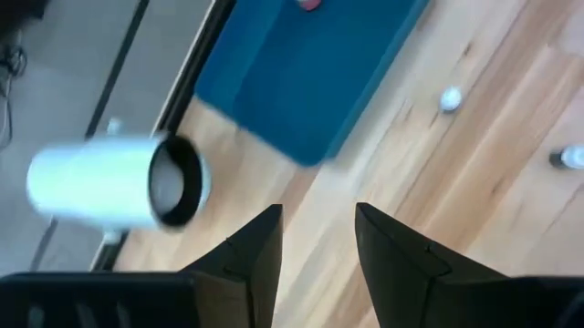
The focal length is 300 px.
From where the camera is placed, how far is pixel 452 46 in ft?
1.01

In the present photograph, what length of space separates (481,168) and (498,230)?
0.06 m

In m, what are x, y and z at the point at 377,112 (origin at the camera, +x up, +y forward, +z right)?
(0.063, 0.338, 0.095)

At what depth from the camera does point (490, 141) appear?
0.963 feet

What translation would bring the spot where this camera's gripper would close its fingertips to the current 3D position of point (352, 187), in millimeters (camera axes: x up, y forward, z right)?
(-5, 238, 59)

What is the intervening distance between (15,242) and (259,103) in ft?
9.73

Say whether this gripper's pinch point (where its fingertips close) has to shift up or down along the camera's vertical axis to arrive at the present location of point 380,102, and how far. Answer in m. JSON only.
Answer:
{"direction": "up", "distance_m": 0.093}

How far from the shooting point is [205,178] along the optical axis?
0.38m

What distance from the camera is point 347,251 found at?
0.35 meters

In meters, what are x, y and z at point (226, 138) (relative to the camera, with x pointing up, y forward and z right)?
(0.040, 0.418, -0.095)

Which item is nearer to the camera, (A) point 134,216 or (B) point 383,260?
(B) point 383,260

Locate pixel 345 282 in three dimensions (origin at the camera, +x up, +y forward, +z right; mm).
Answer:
(-137, 349, 61)

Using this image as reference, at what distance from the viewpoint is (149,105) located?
1757 mm

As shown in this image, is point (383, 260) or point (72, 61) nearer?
point (383, 260)

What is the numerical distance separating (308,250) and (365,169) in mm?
122

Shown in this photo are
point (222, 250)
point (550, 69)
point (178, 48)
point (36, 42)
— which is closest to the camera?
point (222, 250)

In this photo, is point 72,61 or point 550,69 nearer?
point 550,69

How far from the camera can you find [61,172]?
0.999ft

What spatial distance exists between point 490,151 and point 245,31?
1.013ft

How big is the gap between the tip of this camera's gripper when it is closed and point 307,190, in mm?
260

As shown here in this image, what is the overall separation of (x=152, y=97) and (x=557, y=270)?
189.4 cm

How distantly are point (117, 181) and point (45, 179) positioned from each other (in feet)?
0.30

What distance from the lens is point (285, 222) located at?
380 mm

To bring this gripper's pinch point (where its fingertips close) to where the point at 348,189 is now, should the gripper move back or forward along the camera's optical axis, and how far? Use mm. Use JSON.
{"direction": "forward", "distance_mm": 240}

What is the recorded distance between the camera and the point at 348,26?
35.3 centimetres

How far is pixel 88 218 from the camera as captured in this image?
312mm

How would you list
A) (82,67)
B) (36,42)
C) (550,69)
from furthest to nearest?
1. (36,42)
2. (82,67)
3. (550,69)
